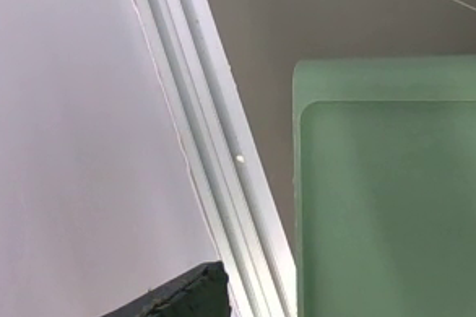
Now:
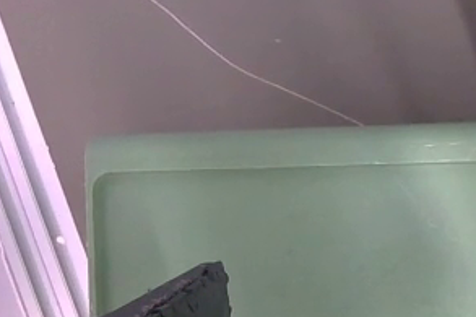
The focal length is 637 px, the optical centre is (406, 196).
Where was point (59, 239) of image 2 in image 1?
[239, 158]
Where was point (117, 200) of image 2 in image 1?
[326, 132]
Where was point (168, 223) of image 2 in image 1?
[379, 160]
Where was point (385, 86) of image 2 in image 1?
out of view
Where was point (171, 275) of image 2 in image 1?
[381, 217]
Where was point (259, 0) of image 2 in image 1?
out of view
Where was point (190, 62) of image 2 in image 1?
out of view
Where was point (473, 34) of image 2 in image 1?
out of view
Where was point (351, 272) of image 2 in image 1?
out of view
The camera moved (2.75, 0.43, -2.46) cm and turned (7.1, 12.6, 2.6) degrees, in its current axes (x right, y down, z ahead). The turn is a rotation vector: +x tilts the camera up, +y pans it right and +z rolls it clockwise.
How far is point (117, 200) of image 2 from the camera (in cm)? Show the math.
In image 1: (326, 132)
Lens distortion: small
Corrected for the turn = (326, 132) rotated by (-7.1, -12.6, -2.6) degrees = (177, 217)
Shift in x = 177 - 117 = 60 px
Pixels from centre = 177 - 406 = -229 px
Depth = (focal length × move right - pixels from centre × move ahead) / shift = (637 × 2.75 - (-229) × (-2.46)) / 60 = (1751.75 - 563.34) / 60 = 1188.41 / 60 = 19.8 cm
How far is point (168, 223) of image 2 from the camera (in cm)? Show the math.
In image 1: (379, 160)
Lens distortion: small
Corrected for the turn = (379, 160) rotated by (-7.1, -12.6, -2.6) degrees = (235, 244)
Shift in x = 235 - 168 = 67 px
Pixels from centre = 235 - 406 = -171 px
Depth = (focal length × move right - pixels from centre × move ahead) / shift = (637 × 2.75 - (-171) × (-2.46)) / 67 = (1751.75 - 420.66) / 67 = 1331.09 / 67 = 19.9 cm
